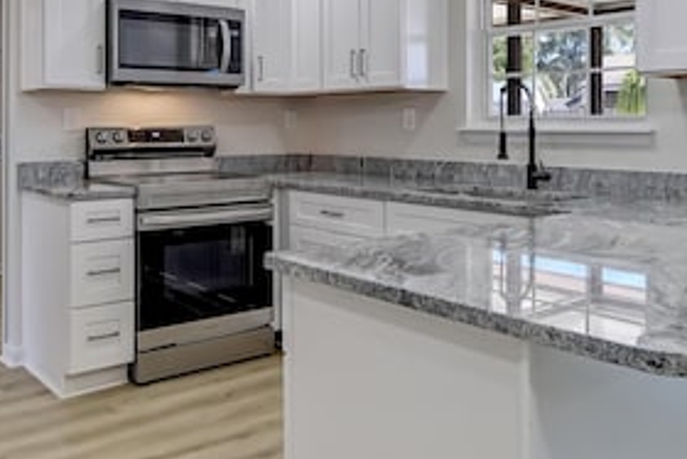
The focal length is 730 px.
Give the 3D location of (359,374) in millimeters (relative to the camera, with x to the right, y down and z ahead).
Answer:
(26, 271, 1469)

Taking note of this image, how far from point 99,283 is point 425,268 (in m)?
2.20

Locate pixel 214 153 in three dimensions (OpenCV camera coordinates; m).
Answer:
(-0.76, -0.45, 4.23)

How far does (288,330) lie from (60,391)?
78.8 inches

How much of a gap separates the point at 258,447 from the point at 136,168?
1.78 m

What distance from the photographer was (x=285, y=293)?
5.41ft

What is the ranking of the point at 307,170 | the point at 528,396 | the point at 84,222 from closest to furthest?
the point at 528,396 < the point at 84,222 < the point at 307,170

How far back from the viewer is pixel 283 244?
381 cm

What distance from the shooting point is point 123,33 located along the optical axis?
3.41m

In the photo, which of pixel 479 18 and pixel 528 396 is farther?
pixel 479 18

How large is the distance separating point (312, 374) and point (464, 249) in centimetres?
43

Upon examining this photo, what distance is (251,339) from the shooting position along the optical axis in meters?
3.70

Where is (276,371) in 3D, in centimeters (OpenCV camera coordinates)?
(-33, 65, 356)

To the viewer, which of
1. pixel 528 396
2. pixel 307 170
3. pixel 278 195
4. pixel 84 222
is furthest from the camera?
pixel 307 170

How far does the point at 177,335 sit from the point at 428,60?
1.80m

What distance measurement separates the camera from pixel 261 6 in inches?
157

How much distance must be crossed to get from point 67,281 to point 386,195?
145cm

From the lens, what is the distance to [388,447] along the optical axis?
4.68 feet

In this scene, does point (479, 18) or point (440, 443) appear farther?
point (479, 18)

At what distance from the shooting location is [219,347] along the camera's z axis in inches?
141

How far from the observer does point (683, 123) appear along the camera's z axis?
2.86 metres

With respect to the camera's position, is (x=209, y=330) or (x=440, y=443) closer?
(x=440, y=443)

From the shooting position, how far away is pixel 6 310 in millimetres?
3650
